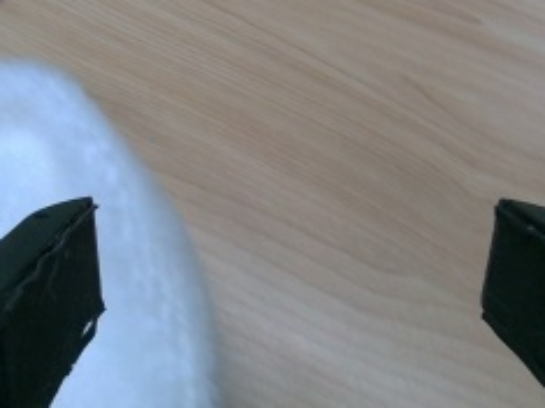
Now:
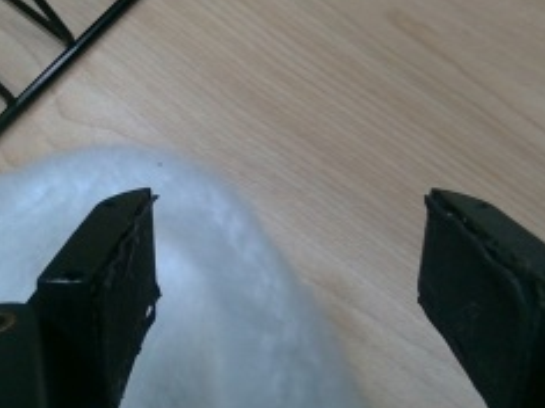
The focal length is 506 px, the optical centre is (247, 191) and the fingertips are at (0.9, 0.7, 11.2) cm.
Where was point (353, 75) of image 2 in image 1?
[169, 32]
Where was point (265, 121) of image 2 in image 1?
[104, 67]
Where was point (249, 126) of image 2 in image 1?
[91, 71]
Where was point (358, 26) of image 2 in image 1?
[170, 1]
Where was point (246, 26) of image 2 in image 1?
[87, 7]
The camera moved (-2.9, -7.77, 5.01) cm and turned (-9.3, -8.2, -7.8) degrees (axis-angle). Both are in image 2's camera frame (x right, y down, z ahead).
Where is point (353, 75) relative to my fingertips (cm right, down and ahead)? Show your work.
In image 1: (169, 32)
Lens distortion: small
Without the rotation = (169, 32) rotated by (9.3, 8.2, 7.8) degrees = (268, -67)
Disparity in y = -67 − 75 = -142 px
Pixels from centre = -67 − 191 = -258 px
Depth = (focal length × move down − pixels from centre × move ahead) / disparity = (506 × (-7.77) − (-258) × 5.01) / (-142) = (-3931.62 − (-1292.58)) / (-142) = -2639.04 / (-142) = 18.6 cm
Right of the camera = (x − centre x) × depth / focal length = (353 − 247) × 18.6 / 506 = 3.9 cm
Down from the camera = (y − centre y) × depth / focal length = (75 − 191) × 18.6 / 506 = -4.3 cm
Offset = (right, down, depth) − fingertips = (3.9, -4.3, 18.6) − (0.9, 0.7, 11.2) = (3.0, -5.0, 7.4) cm
Between the fingers? no
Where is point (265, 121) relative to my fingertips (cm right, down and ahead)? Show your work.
In image 1: (104, 67)
Lens distortion: small
Without the rotation = (104, 67) rotated by (9.3, 8.2, 7.8) degrees = (198, -34)
Disparity in y = -34 − 121 = -155 px
Pixels from centre = -34 − 191 = -225 px
Depth = (focal length × move down − pixels from centre × move ahead) / disparity = (506 × (-7.77) − (-225) × 5.01) / (-155) = (-3931.62 − (-1127.25)) / (-155) = -2804.37 / (-155) = 18.1 cm
Right of the camera = (x − centre x) × depth / focal length = (265 − 247) × 18.1 / 506 = 0.6 cm
Down from the camera = (y − centre y) × depth / focal length = (121 − 191) × 18.1 / 506 = -2.5 cm
Offset = (right, down, depth) − fingertips = (0.6, -2.5, 18.1) − (0.9, 0.7, 11.2) = (-0.3, -3.2, 6.9) cm
Between the fingers? no
